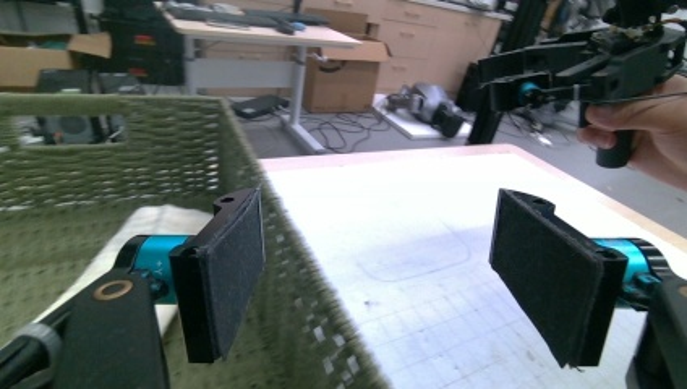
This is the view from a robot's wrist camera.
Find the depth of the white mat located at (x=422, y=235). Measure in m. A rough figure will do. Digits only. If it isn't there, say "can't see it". 0.4
